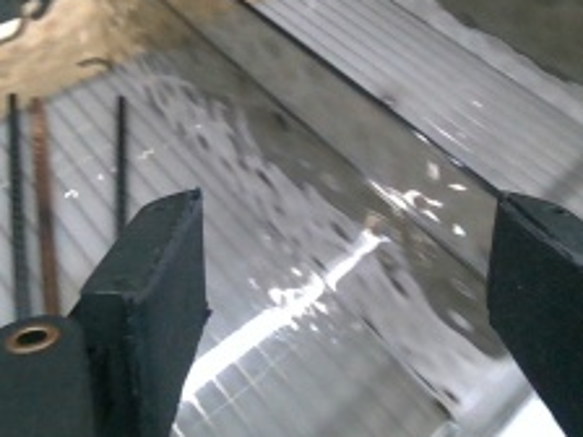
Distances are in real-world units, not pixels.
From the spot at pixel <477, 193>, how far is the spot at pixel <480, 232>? About 1.5 cm
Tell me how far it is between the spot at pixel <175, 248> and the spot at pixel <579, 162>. About 26.8 cm
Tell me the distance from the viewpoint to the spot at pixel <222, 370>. About 21.3 cm
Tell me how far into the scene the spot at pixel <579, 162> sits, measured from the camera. About 29.0 cm
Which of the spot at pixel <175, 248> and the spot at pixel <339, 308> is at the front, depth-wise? The spot at pixel <175, 248>
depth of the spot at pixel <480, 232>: About 18.8 cm
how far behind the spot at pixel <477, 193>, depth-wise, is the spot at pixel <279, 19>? About 16.0 cm
